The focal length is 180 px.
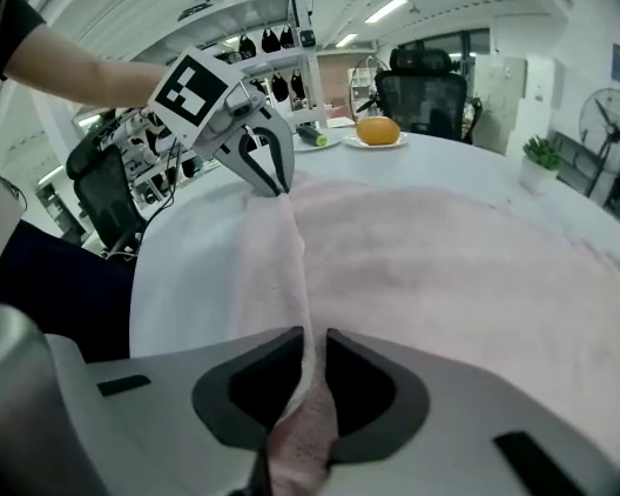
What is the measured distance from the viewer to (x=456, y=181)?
8.05 inches

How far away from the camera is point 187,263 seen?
0.198 meters

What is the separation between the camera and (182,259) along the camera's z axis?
20.7 cm

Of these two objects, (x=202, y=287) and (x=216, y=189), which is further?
(x=216, y=189)

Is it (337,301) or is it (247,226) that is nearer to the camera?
(337,301)

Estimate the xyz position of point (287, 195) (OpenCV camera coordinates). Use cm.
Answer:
(-3.2, -7.3, 24.1)

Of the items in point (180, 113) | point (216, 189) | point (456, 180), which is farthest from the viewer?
point (216, 189)

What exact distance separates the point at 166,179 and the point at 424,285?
2520 mm

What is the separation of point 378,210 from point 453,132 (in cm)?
105.9

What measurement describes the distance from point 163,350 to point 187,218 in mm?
244

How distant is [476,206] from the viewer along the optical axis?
162mm

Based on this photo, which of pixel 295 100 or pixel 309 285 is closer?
pixel 309 285

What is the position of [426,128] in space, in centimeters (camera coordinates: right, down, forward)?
(65.0, -66.5, 76.7)

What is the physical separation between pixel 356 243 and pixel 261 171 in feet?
0.511

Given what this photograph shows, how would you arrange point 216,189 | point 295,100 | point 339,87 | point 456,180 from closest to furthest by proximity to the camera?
point 456,180 < point 216,189 < point 295,100 < point 339,87

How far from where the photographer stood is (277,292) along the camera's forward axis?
5.43 inches

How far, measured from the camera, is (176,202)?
1.208 ft

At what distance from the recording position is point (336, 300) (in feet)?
0.418

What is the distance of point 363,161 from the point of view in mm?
295

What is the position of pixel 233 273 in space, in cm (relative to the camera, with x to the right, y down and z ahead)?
(-7.7, 2.6, 17.1)

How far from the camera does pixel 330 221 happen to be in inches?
7.44

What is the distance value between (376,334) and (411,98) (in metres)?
1.179

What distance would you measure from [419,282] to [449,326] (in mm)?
38
